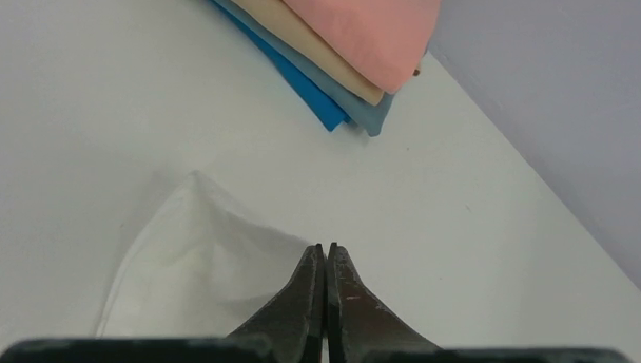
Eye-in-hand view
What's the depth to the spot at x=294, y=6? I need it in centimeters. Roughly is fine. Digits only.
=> 39
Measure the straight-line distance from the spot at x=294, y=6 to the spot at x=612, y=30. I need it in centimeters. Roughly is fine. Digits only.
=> 39
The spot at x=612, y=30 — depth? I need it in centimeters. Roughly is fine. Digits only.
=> 53
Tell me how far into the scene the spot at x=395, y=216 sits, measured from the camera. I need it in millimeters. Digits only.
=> 470
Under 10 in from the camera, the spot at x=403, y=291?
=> Nope
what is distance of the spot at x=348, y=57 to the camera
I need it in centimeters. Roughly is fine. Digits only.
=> 40
